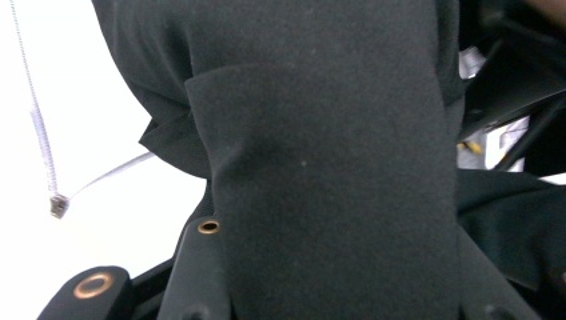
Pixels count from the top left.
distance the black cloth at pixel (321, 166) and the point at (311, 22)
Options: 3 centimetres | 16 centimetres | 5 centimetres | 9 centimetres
3 centimetres
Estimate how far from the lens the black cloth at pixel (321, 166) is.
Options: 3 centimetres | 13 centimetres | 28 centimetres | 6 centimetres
6 centimetres
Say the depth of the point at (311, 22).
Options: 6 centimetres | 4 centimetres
6 centimetres
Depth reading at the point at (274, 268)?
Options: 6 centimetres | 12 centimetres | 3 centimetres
6 centimetres
